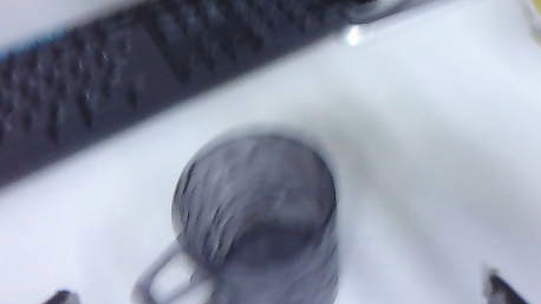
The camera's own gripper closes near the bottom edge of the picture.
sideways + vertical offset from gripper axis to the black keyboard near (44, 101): Left 20.9cm, down 12.7cm
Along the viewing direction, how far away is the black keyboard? About 40.4cm
